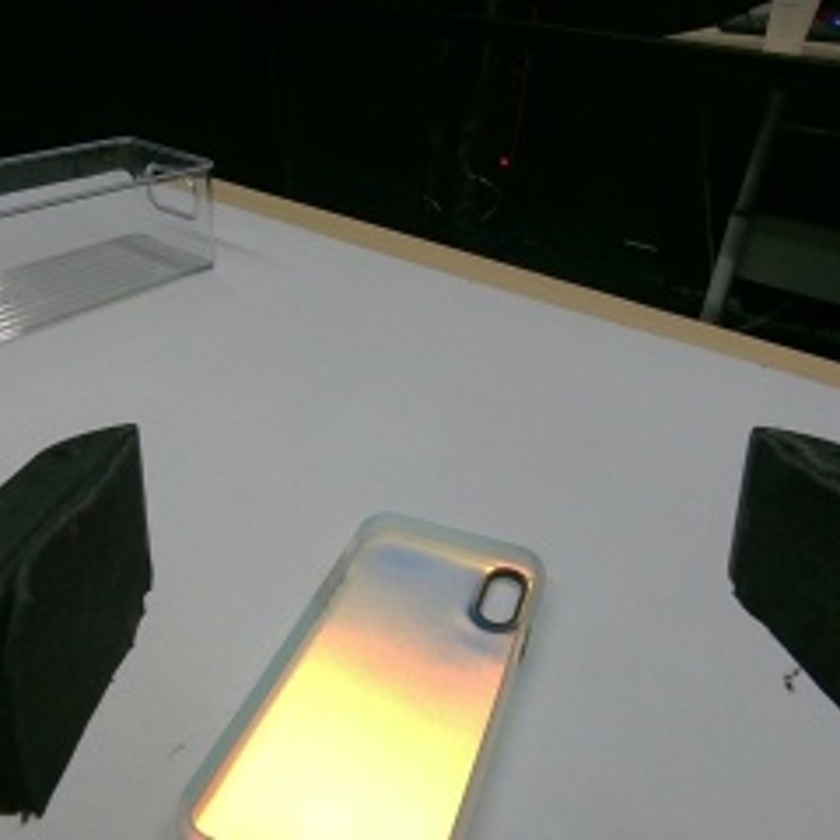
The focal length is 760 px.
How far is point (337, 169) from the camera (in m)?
1.851
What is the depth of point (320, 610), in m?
0.273
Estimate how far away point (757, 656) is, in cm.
26.5
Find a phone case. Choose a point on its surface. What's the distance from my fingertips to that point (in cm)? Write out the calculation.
Where the fingertips would meet: pixel (433, 462), depth ≈ 11.2 cm
Phone case: pixel (379, 701), depth ≈ 24.2 cm
Forward = object depth − fingertip depth = 24.2 − 11.2 = 13.0 cm
Right of the fingertips ≈ -0.7 cm
Down from the fingertips ≈ 8.4 cm
Total distance = √(forward² + right² + down²) = √(13.0² + (-0.7)² + 8.4²) = 15.5 cm
